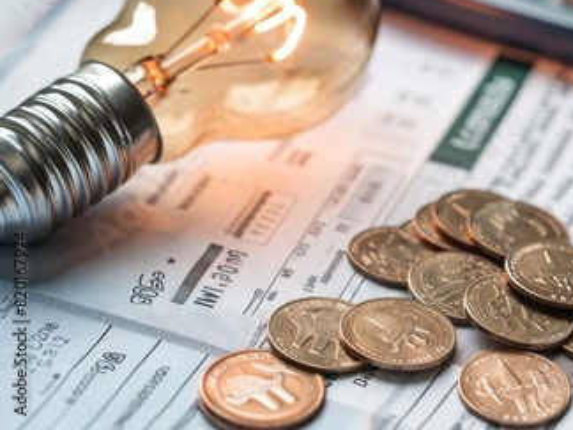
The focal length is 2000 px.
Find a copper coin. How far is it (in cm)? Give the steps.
Pixel: (398, 333)
Edges: (342, 326), (455, 342)
Span in pixels = √((455 - 342)² + (342 - 326)²) = 114 px
Real span ≈ 1.8 cm
Distance from the camera = focal length · real span / span in pixels = 2000 · 1.8 / 114 = 31.6 cm
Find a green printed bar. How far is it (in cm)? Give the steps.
Pixel: (481, 114)
Edges: (448, 163), (519, 62)
Span in pixels = √((519 - 448)² + (163 - 62)²) = 123 px
Real span ≈ 2.4 cm
Distance from the camera = focal length · real span / span in pixels = 2000 · 2.4 / 123 = 39.0 cm
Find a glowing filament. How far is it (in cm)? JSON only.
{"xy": [267, 7], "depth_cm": 34.7}
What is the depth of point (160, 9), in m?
0.347
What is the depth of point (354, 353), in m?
0.314
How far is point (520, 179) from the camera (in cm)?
36.5
